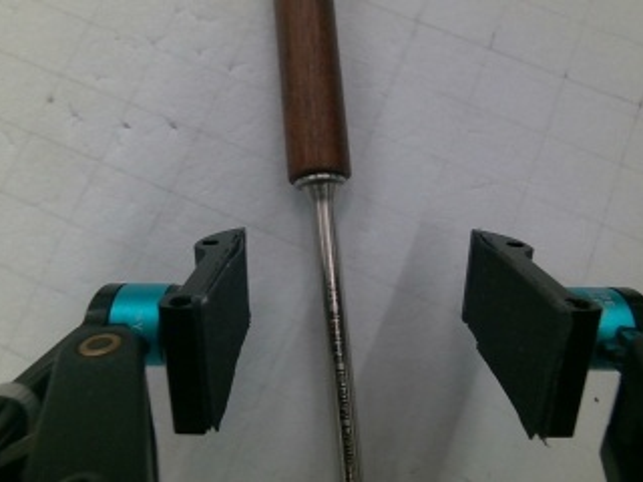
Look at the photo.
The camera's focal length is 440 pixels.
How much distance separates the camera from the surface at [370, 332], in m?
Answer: 0.122m
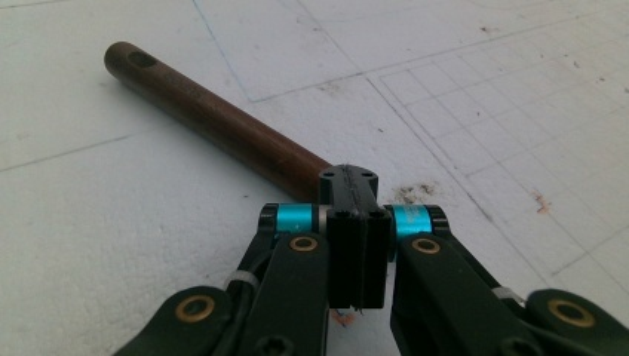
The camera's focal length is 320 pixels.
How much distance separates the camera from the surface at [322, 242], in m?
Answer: 0.071m
